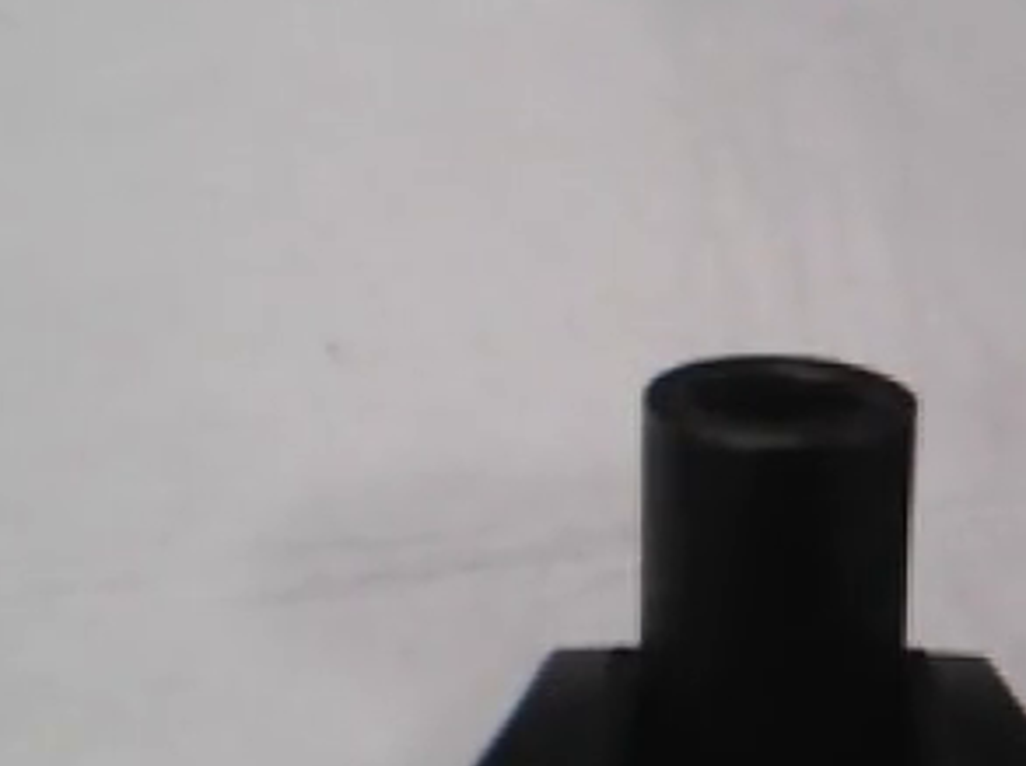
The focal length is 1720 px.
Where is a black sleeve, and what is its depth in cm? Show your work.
Pixel: (779, 603)
Edge pixels: (639, 643), (905, 643)
Size in the image = 905 - 639 = 266 px
Real size: about 1.8 cm
Depth = focal length * real size / size in the image = 1720 * 1.8 / 266 = 11.6 cm
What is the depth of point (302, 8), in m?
0.355
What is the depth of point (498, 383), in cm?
31.5
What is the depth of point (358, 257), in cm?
32.5
